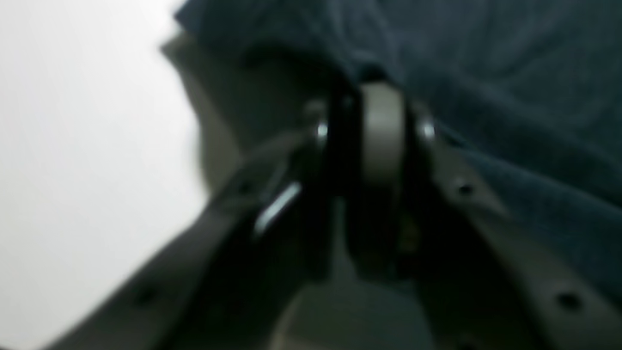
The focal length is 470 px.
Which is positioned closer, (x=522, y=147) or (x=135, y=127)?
(x=135, y=127)

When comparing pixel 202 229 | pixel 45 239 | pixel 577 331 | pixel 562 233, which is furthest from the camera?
pixel 562 233

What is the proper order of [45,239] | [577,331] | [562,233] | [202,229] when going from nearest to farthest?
[577,331] < [202,229] < [45,239] < [562,233]

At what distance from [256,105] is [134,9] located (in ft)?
0.147

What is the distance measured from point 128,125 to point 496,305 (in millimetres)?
107

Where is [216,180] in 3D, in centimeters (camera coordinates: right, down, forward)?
(-2.6, 0.1, 13.6)

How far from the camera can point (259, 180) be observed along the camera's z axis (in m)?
0.088

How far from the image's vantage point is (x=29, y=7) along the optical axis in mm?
132

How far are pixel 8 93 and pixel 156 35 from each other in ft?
0.132

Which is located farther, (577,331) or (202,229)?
(202,229)

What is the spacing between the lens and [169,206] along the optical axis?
13.2cm

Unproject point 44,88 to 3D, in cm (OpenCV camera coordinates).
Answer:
(-7.0, -2.3, 12.9)

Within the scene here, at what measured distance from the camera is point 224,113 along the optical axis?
141 mm

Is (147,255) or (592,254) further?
(592,254)

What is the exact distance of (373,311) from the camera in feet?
0.472

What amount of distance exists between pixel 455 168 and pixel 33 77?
4.38 inches

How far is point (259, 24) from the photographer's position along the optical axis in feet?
0.440

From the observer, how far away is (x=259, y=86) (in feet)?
0.469

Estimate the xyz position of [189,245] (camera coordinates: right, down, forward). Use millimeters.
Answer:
(-18, 10, 73)

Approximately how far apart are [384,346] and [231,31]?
0.343 ft

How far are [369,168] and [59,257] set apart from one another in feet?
0.263

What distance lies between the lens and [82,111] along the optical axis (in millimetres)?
131

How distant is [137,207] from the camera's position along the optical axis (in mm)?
129
